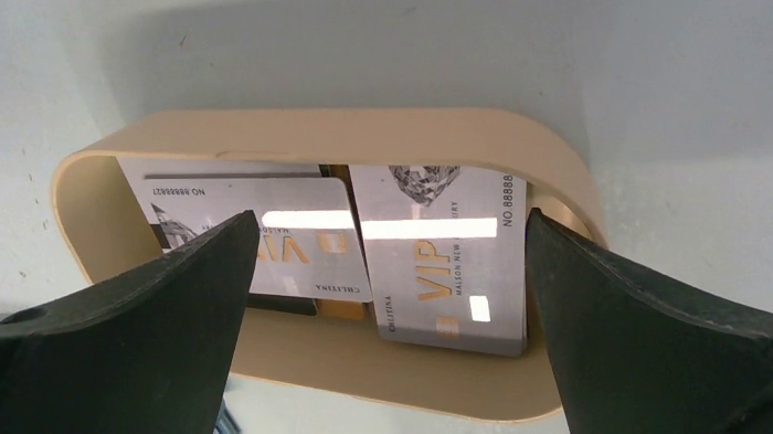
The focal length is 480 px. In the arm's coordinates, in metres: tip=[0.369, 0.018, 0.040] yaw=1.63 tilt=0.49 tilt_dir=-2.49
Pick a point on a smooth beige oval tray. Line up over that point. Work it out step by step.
Smooth beige oval tray: at (324, 353)
Spot straight below the gripper: (395, 212)
Offset right in the picture ≈ -0.026 m
Offset up in the picture ≈ -0.068 m
Picture right, in the arm's axes = (cos(yaw), sin(yaw)) = (cos(1.63), sin(1.63)) = (-0.059, 0.998)
Picture up, in the arm's axes = (-sin(yaw), cos(yaw)) = (-0.998, -0.059)
Move = offset right * picture right + offset up * picture up = -0.026 * (-0.059, 0.998) + (-0.068) * (-0.998, -0.059) = (0.069, -0.022) m
Goal = tip + move = (0.369, 0.018) + (0.069, -0.022) = (0.438, -0.004) m
Distance to move = sqrt(0.069^2 + (-0.022)^2) = 0.072 m
Lined up already (within 0.02 m)? 0.072 >= 0.02, so no
